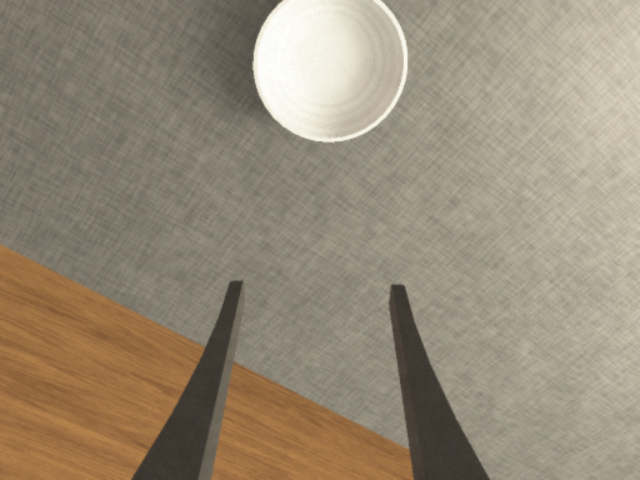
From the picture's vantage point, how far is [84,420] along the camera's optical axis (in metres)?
1.796

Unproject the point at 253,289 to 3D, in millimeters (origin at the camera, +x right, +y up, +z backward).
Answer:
(-68, -50, -533)

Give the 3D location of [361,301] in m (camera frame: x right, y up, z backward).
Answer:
(0.044, -0.064, -0.547)

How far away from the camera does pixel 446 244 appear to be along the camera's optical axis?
0.516m

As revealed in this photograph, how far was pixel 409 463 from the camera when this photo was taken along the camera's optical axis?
199.9 cm

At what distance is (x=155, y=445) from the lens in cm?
10.6

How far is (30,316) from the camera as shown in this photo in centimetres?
155.9

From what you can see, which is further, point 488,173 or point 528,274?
point 528,274

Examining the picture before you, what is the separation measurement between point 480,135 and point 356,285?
0.618 feet

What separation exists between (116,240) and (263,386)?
1.350 m

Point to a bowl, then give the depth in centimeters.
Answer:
[330, 66], 41.9 centimeters

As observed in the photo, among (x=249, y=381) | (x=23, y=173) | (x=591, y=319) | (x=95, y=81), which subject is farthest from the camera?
(x=249, y=381)

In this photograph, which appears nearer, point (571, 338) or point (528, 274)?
point (528, 274)

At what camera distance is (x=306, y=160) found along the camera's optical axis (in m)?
0.464

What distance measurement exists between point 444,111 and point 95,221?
328 millimetres

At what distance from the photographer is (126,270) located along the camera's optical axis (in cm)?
51.4

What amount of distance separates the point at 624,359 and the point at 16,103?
26.54 inches

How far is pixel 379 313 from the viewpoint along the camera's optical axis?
1.825 feet
